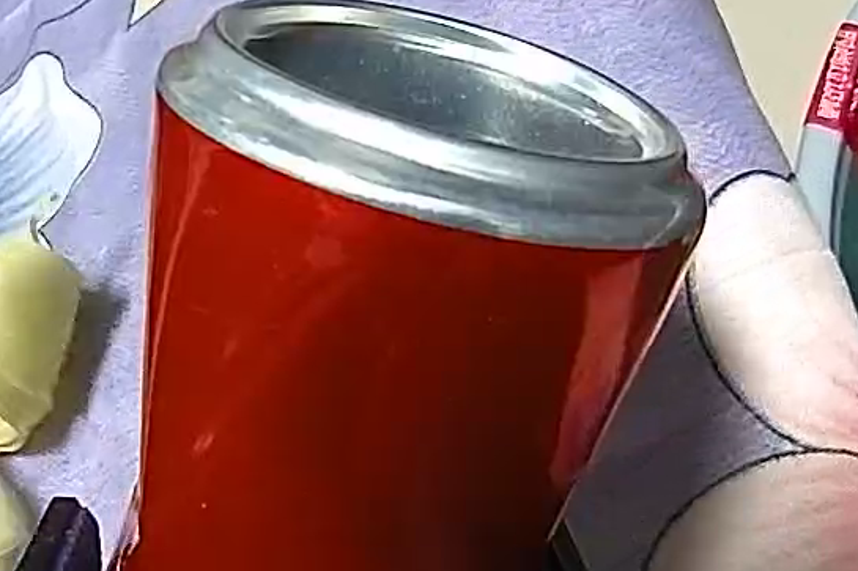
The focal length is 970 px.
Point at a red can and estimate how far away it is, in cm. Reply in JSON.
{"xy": [424, 239], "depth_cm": 7.4}
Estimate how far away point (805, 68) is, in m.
0.66
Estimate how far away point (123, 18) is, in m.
0.29
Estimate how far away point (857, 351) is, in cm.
14.8
